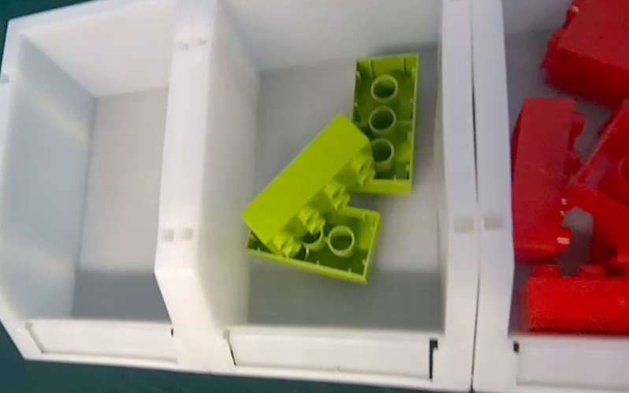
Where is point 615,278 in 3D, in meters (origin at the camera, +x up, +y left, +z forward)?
(-0.033, -0.115, 0.240)

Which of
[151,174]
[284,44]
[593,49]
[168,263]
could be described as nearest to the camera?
[168,263]

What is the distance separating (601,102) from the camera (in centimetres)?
28.3

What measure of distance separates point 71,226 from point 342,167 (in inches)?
7.04

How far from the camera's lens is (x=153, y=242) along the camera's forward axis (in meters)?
0.315

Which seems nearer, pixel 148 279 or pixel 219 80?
pixel 219 80

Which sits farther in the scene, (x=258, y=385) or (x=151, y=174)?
(x=151, y=174)

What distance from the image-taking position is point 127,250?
0.316 metres

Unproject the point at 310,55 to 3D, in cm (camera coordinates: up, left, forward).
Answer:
(7.0, 0.6, 31.5)

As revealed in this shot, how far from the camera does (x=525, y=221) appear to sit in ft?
0.819

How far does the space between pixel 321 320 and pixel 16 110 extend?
7.92 inches

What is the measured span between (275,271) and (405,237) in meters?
0.069

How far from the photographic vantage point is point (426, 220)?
29.0 centimetres

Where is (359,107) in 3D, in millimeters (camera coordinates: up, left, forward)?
(41, -20, 298)

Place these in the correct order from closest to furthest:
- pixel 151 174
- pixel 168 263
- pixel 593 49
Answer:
pixel 168 263, pixel 593 49, pixel 151 174

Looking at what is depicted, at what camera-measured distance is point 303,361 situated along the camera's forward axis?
246mm

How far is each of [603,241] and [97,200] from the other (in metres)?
0.270

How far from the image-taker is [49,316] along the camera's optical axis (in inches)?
11.33

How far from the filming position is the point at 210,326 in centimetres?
24.1

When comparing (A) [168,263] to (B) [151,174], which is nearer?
(A) [168,263]

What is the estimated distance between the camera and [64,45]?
0.296 metres

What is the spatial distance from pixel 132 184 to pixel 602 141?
0.794ft

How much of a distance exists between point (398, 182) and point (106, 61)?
0.181 metres
